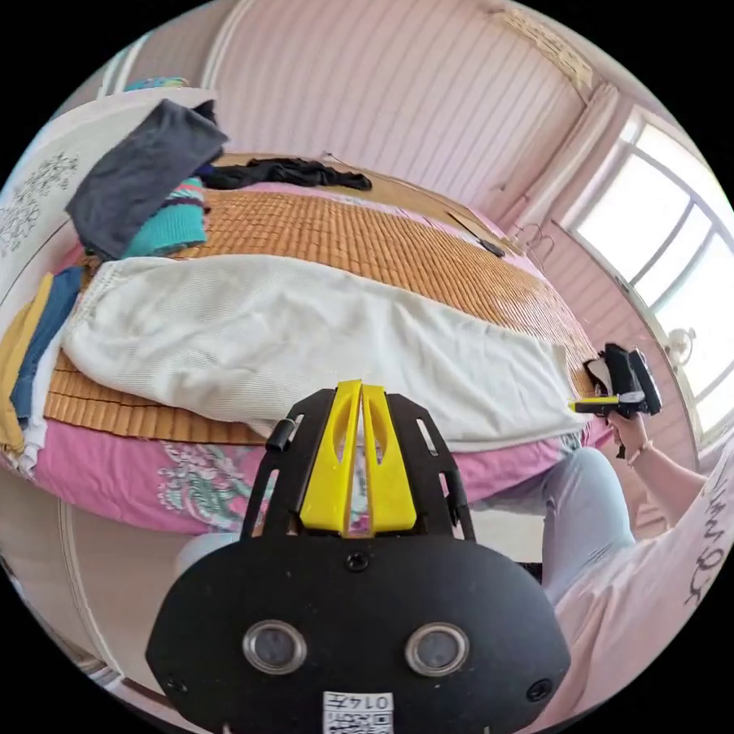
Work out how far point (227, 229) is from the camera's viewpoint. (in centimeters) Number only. 49.7
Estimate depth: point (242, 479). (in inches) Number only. 9.1
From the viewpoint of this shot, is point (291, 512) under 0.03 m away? No
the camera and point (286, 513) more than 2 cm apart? Yes
